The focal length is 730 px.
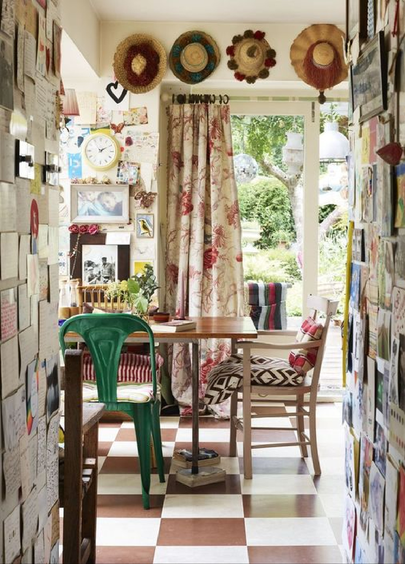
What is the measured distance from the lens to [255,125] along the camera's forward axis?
5.32m

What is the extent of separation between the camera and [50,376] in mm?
2053

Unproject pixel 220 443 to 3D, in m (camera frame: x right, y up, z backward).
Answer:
(0.11, -0.97, -4.33)

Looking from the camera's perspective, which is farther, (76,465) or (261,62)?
(261,62)

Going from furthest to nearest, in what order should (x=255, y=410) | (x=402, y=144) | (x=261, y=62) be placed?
(x=261, y=62)
(x=255, y=410)
(x=402, y=144)

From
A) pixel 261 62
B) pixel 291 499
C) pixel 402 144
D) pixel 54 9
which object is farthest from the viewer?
pixel 261 62

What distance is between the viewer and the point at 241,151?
5.32 metres

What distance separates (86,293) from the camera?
4934 millimetres

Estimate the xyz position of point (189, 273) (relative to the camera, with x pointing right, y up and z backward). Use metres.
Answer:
(-0.09, 0.06, -5.11)

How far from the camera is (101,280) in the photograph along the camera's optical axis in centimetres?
503

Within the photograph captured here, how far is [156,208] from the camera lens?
500 cm

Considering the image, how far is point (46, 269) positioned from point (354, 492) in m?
1.18

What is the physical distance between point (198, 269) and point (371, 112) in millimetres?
3115

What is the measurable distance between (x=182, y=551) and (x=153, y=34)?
3.48 meters

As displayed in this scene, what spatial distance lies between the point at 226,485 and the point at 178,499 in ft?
0.99

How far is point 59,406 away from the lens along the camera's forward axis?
215 cm

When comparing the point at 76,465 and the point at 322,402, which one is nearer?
the point at 76,465

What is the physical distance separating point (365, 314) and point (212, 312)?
3022 millimetres

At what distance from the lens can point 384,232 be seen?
1.85m

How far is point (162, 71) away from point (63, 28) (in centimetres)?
112

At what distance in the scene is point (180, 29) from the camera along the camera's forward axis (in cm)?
495

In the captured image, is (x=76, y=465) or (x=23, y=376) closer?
(x=23, y=376)

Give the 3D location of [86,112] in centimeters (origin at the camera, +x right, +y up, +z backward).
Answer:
(-79, 116, -494)
